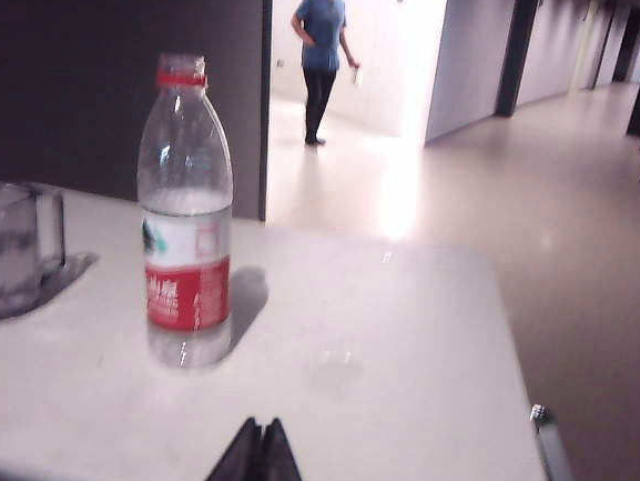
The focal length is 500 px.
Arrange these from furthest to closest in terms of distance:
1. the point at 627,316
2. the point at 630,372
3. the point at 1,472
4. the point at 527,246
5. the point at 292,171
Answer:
1. the point at 292,171
2. the point at 527,246
3. the point at 627,316
4. the point at 630,372
5. the point at 1,472

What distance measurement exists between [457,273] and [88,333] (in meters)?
0.392

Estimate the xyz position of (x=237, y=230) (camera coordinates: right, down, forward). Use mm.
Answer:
(-109, -13, 670)

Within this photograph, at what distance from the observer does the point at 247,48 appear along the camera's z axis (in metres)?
2.239

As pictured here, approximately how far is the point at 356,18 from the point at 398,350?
5401mm

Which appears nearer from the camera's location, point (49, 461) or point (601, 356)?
point (49, 461)

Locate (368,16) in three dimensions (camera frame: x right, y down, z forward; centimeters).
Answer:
(49.5, -227.6, 516.0)

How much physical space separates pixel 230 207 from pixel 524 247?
2.673 m

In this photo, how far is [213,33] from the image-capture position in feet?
6.609

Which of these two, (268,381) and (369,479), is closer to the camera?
(369,479)

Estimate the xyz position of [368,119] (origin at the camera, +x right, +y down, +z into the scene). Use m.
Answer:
(0.526, -1.304, 5.453)

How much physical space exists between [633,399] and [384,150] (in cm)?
345.1

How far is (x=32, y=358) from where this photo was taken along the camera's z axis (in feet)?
1.274

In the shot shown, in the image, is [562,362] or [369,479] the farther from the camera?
[562,362]

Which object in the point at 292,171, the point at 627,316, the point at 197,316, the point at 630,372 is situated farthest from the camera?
the point at 292,171

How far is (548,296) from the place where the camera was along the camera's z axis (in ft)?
7.373

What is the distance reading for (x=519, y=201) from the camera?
3.551m

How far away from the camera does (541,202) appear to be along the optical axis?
3.582 metres

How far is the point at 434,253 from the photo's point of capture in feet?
2.098

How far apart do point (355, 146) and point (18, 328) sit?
180.01 inches

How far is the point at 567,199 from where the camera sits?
12.065ft

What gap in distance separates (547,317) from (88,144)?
1.837m

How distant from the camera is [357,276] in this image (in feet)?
1.859
